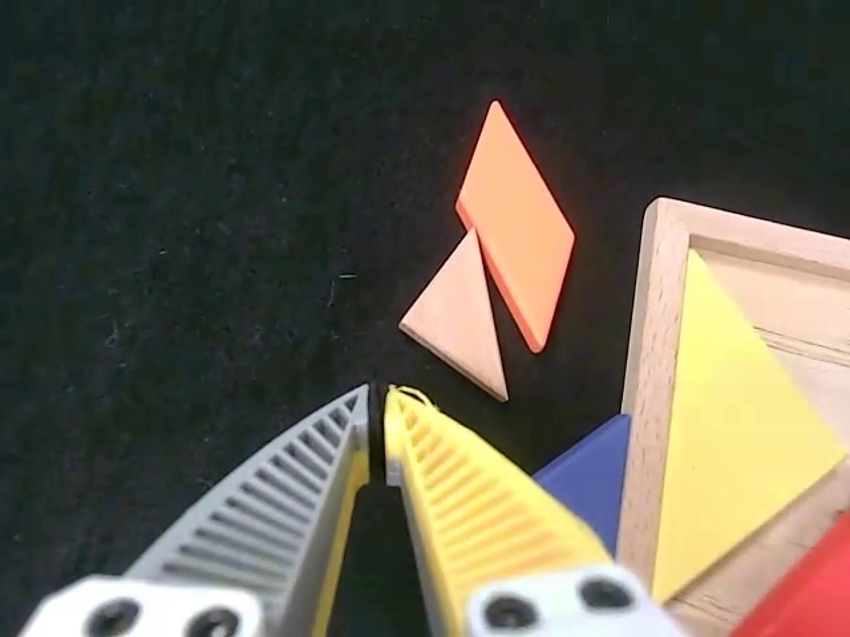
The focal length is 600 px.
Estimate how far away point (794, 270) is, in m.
0.177
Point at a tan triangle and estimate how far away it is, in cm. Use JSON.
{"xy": [458, 319], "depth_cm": 16.0}
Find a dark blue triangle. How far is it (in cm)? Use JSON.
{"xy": [590, 471], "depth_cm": 15.2}
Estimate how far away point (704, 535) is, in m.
0.151
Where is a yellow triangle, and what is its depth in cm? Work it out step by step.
Location: (724, 425)
Edges: (671, 423), (838, 442)
Span in pixels = √((838 - 671)² + (442 - 423)²) = 168 px
True span ≈ 4.6 cm
Distance from the camera = focal length · true span / span in pixels = 600 · 4.6 / 168 = 16.4 cm
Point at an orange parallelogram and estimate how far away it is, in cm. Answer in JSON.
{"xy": [519, 226], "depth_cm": 16.9}
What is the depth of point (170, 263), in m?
0.165
